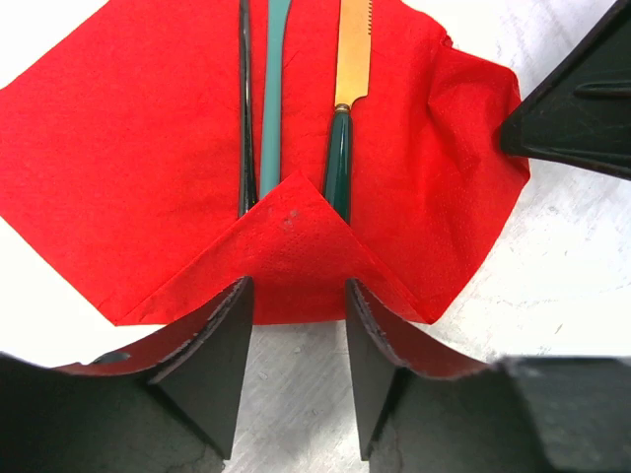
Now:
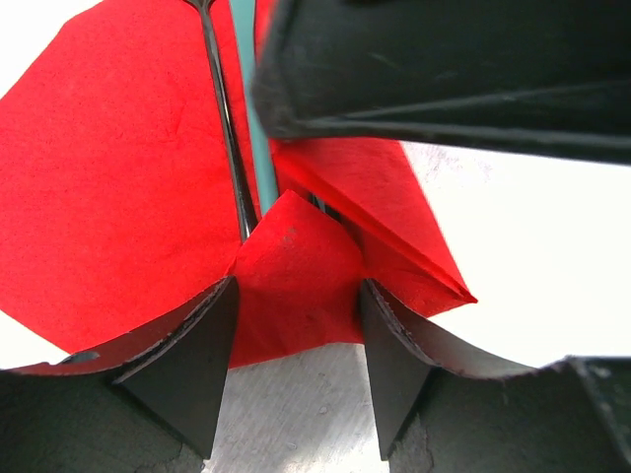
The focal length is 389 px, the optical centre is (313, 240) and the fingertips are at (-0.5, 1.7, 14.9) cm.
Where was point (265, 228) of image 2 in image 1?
[267, 206]
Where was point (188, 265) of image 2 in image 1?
[187, 223]
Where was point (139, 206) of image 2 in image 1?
[152, 164]
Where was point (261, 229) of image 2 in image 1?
[262, 206]
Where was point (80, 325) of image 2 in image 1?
[83, 260]
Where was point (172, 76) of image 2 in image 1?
[203, 50]
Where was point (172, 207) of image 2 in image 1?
[181, 169]
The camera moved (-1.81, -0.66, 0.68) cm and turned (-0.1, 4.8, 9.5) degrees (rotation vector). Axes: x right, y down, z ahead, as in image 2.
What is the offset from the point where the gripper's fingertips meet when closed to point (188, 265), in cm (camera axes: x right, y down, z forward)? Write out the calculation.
Same point in image 1: (187, 223)
Lens distortion: small
With the camera's turn undone = (187, 223) rotated by (0.1, -4.8, -9.5) degrees = (149, 246)
Shift in x = 149 - 188 = -39 px
Pixels from centre = 149 - 313 = -164 px
Depth = (focal length × move right - pixels from centre × move ahead) / shift = (389 × (-1.81) - (-164) × 0.68) / (-39) = (-704.09 - (-111.52)) / (-39) = -592.57 / (-39) = 15.2 cm
Right of the camera = (x - centre x) × depth / focal length = (188 - 313) × 15.2 / 389 = -4.9 cm
Down from the camera = (y - centre y) × depth / focal length = (265 - 240) × 15.2 / 389 = 1.0 cm
From the fingertips = (right, down, depth) - fingertips = (-4.9, 1.0, 15.2) - (-0.5, 1.7, 14.9) = (-4.4, -0.7, 0.3) cm
Between the fingers? maybe
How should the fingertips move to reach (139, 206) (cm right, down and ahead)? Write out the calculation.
Same point in image 1: (152, 164)
Lens distortion: small
With the camera's turn undone = (152, 164) rotated by (0.1, -4.8, -9.5) degrees = (101, 192)
Shift in x = 101 - 139 = -38 px
Pixels from centre = 101 - 313 = -212 px
Depth = (focal length × move right - pixels from centre × move ahead) / shift = (389 × (-1.81) - (-212) × 0.68) / (-38) = (-704.09 - (-144.16)) / (-38) = -559.93 / (-38) = 14.7 cm
Right of the camera = (x - centre x) × depth / focal length = (139 - 313) × 14.7 / 389 = -6.6 cm
Down from the camera = (y - centre y) × depth / focal length = (206 - 240) × 14.7 / 389 = -1.3 cm
From the fingertips = (right, down, depth) - fingertips = (-6.6, -1.3, 14.7) - (-0.5, 1.7, 14.9) = (-6.1, -3.0, -0.2) cm
Between the fingers? no
